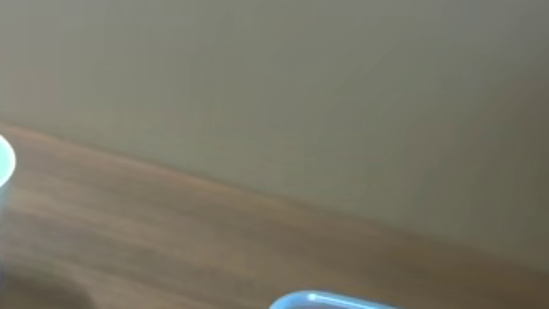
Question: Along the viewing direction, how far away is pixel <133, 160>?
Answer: 63.3 centimeters.

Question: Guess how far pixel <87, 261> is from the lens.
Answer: 42.7 centimeters.

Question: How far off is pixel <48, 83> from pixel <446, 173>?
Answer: 46.8 centimeters.

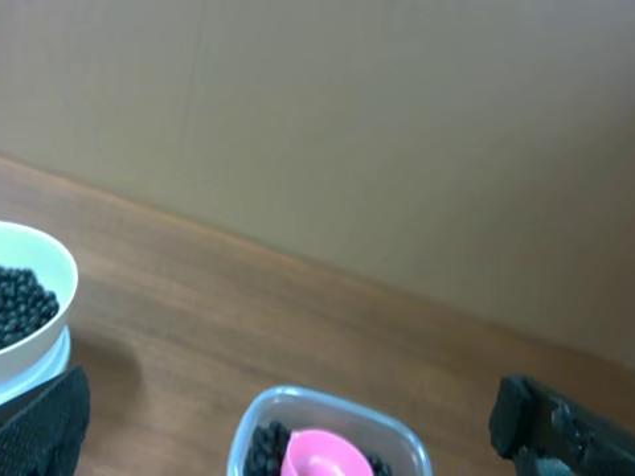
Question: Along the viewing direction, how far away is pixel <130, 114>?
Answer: 58.7 centimeters.

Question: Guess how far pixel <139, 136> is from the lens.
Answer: 60.4 centimeters.

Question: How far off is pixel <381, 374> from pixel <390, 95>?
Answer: 34.1 centimeters.

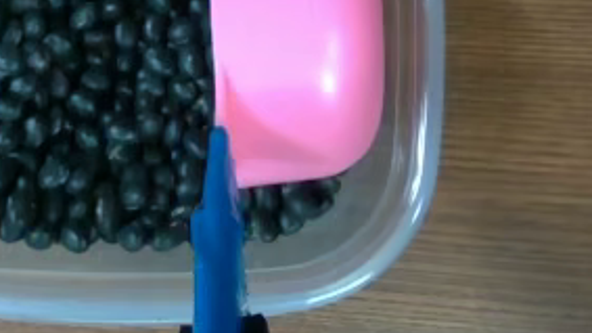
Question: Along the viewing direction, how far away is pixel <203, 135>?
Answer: 19.9 centimeters.

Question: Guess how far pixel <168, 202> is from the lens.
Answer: 19.4 centimeters.

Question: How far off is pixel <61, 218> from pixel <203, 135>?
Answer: 4.7 centimeters.

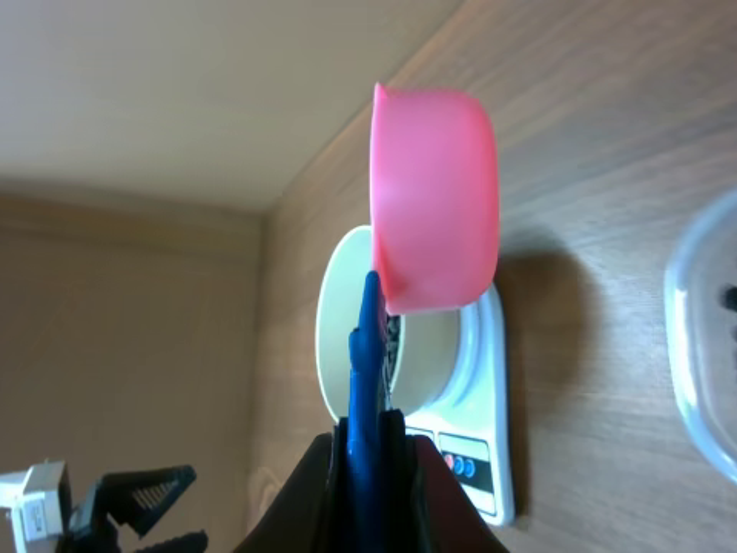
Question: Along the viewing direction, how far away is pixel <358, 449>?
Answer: 7.8 centimeters.

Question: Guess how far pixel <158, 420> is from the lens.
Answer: 105.4 centimeters.

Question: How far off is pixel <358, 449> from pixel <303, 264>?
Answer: 81.0 centimeters.

